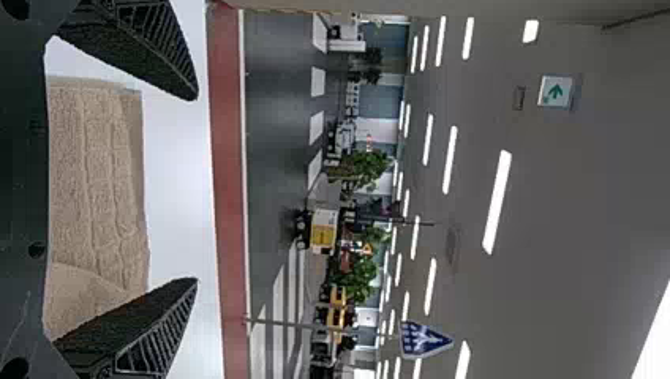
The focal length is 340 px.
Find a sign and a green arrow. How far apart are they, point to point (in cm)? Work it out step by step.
Sign: at (424, 343), depth ≈ 316.2 cm
Green arrow: at (555, 92), depth ≈ 267.6 cm
Offset in the image plane ≈ 238.1 cm
Depth offset = 316.2 − 267.6 = 48.6 cm
Straight-line distance = √(offset in the image plane² + depth offset²) = √(238.1² + 48.6²) = 243.0 cm
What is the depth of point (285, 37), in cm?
424.4
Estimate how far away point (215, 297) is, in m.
0.603
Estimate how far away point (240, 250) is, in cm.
321.4
